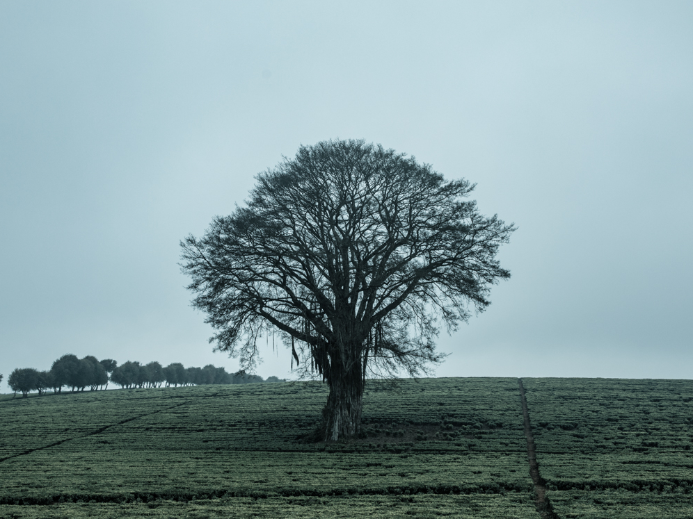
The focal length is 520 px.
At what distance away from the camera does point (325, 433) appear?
27.9 meters

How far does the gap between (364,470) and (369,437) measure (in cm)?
699

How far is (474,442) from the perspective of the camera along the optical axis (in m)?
26.6

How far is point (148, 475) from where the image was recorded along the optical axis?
21248 mm

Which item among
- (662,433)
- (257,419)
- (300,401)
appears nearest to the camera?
(662,433)

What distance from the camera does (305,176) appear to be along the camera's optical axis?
28824 mm

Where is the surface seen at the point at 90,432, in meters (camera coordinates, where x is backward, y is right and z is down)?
(-36.18, -17.95, 12.12)

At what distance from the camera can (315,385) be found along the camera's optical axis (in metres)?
59.6

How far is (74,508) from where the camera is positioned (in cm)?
1669

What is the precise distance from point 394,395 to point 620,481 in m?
28.7

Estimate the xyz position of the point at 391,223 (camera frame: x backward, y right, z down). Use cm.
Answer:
(-2847, 247, -200)

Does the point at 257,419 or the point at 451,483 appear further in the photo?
the point at 257,419

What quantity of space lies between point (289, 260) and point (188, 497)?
13.8 metres

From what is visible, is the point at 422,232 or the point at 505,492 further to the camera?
the point at 422,232

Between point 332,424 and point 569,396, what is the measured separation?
23913mm

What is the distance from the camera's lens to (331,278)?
2803 centimetres

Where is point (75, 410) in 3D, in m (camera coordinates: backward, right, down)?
(-50.50, -26.48, 14.81)

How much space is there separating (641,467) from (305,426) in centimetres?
1917

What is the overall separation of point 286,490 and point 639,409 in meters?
28.2

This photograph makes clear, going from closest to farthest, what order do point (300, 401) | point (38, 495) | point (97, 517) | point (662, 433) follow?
point (97, 517) → point (38, 495) → point (662, 433) → point (300, 401)

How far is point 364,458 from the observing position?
23707mm

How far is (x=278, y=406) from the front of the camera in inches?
1728
